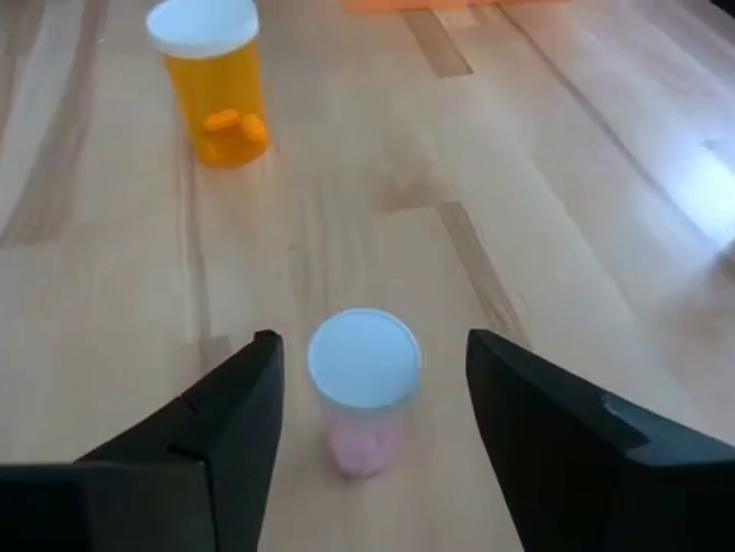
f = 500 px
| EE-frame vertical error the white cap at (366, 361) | Down: 0.1 inches. |
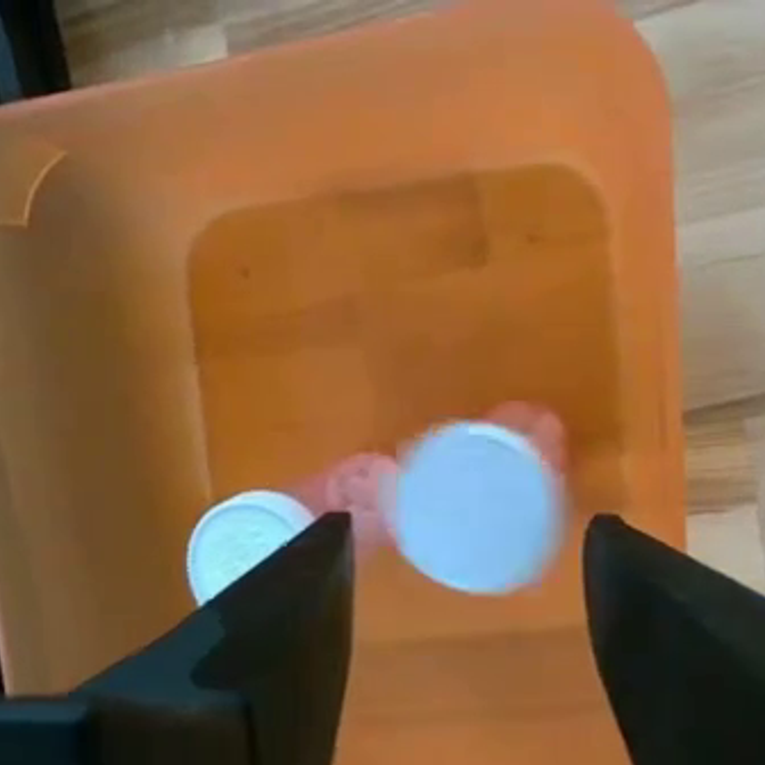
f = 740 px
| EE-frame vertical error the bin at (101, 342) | Up: 0.5 inches. |
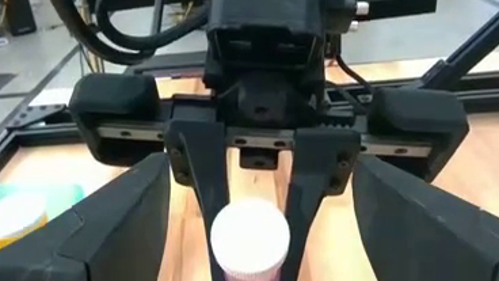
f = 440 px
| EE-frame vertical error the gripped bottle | Down: 1.6 inches. |
